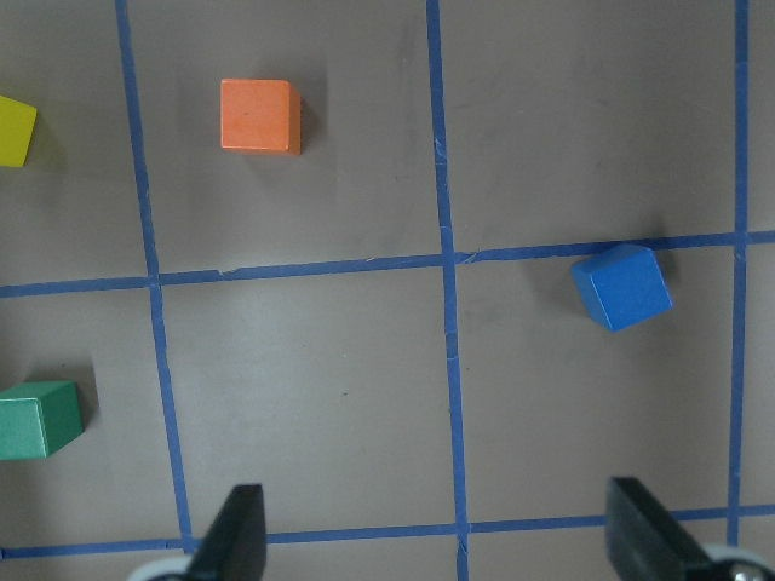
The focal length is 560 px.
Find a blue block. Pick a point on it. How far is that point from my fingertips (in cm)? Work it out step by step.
Where the fingertips would meet: pixel (432, 497), depth ≈ 16.0 cm
Blue block: pixel (620, 287), depth ≈ 41.1 cm
Ahead = object depth - fingertip depth = 41.1 - 16.0 = 25.1 cm
Right of the fingertips ≈ 15.5 cm
Down from the fingertips ≈ -5.9 cm
Straight-line distance = √(ahead² + right² + down²) = √(25.1² + 15.5² + (-5.9)²) = 30.1 cm
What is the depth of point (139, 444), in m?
0.490
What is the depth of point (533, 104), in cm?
44.3
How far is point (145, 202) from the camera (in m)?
0.460
